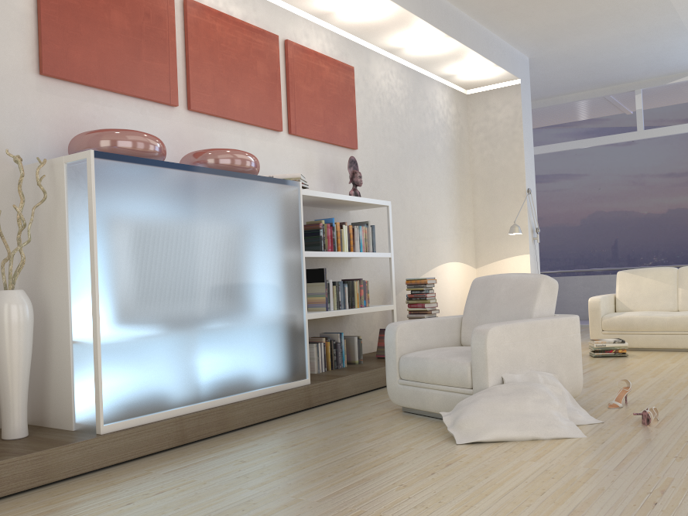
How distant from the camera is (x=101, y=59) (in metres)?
4.23

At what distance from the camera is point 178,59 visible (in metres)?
4.79

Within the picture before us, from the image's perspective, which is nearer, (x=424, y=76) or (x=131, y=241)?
(x=131, y=241)

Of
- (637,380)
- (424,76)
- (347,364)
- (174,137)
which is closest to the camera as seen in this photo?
(174,137)

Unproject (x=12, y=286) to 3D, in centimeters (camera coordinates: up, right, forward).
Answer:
(-14, -165, 341)

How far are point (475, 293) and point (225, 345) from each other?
5.74 feet

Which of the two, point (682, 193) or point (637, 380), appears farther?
point (682, 193)

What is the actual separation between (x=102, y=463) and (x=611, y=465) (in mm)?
2350

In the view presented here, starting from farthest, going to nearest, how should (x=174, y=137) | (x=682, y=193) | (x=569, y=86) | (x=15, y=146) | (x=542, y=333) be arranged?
(x=682, y=193), (x=569, y=86), (x=174, y=137), (x=542, y=333), (x=15, y=146)

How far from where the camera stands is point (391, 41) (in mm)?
6881

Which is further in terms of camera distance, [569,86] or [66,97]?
[569,86]

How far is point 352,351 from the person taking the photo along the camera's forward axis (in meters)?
5.70

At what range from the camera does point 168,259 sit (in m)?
3.74

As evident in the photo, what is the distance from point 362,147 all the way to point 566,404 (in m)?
3.53

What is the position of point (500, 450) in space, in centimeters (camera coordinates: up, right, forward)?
(-93, 76, 332)

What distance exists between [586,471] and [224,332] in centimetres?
214

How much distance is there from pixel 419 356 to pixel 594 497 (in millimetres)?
1775

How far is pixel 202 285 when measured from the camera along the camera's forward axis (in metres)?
3.93

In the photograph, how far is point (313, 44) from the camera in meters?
6.12

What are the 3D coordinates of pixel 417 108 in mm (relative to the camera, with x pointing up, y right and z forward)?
(1667, 821, 7669)

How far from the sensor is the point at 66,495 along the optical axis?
2.91m

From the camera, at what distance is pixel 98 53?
13.8 ft

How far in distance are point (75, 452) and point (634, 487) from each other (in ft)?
7.98
